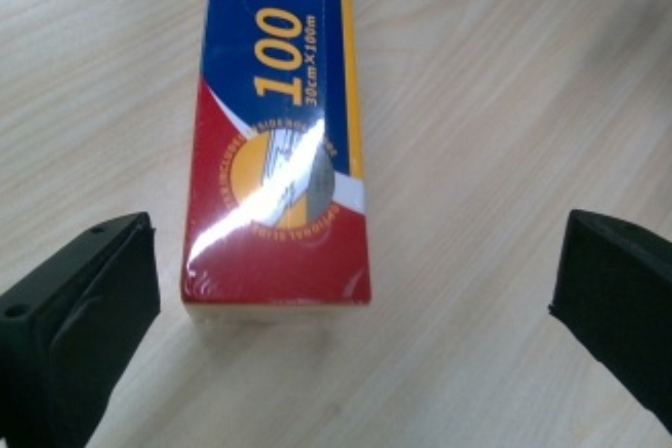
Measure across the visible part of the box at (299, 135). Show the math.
Physical size ~ 4.9 cm
Endpoints: (194, 135), (360, 135)
Size in pixels = 360 - 194 = 166 px
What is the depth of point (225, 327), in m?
0.163
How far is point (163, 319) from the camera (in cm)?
15.9
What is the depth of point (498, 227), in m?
0.200
